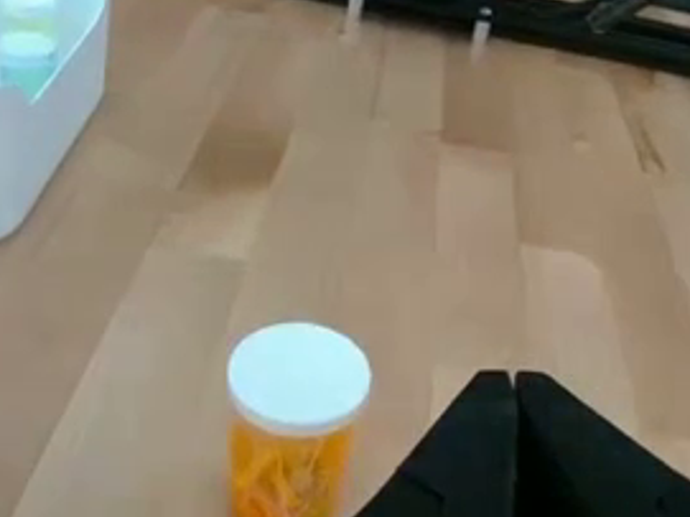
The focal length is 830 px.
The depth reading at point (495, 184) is 50.6 cm.
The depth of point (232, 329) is 37.1 cm.
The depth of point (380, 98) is 57.9 cm.
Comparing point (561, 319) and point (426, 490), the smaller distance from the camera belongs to point (426, 490).
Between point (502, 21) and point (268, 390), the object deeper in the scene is point (502, 21).
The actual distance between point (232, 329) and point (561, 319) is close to 16.3 cm.
